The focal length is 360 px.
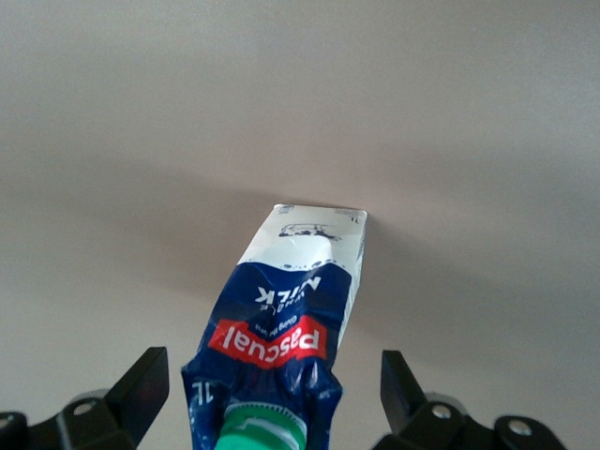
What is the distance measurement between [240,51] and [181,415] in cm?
38.9

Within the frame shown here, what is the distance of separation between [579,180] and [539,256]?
61 mm

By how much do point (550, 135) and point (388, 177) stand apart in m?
0.110

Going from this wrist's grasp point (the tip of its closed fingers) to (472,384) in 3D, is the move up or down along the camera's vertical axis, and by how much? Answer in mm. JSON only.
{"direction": "down", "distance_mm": 85}

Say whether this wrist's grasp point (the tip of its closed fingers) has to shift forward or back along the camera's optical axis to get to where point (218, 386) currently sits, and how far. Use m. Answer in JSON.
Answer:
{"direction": "back", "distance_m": 0.036}

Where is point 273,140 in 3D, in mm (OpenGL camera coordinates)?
(-22, 65, -275)

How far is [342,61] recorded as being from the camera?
0.246m

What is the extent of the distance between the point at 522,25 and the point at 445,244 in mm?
153

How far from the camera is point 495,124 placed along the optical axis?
0.245m

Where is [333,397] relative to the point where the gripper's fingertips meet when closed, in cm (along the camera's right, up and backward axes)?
(2.1, 0.2, 4.1)

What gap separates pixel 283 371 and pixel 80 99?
27.9cm

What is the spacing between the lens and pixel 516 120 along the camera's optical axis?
242 millimetres

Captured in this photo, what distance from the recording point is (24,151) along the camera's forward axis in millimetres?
316

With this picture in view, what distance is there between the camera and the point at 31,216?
0.342 m

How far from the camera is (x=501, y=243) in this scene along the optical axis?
27.6cm

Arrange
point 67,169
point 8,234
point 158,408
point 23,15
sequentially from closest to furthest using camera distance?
point 158,408 < point 23,15 < point 67,169 < point 8,234

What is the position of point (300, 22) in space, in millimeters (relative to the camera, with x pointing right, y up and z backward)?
(-1, 137, -242)

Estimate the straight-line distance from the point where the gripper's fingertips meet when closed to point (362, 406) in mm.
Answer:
242

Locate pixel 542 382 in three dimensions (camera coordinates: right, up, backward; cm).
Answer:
(21.1, -13.8, -31.6)

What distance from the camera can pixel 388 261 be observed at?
297mm

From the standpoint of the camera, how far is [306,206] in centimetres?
28.9

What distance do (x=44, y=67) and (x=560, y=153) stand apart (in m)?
0.389

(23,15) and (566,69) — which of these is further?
(23,15)

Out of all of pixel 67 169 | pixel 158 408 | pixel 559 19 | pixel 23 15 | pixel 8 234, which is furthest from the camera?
pixel 8 234

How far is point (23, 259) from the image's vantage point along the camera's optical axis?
1.194 ft

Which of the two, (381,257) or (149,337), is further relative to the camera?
(149,337)

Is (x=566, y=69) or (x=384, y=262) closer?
(x=566, y=69)
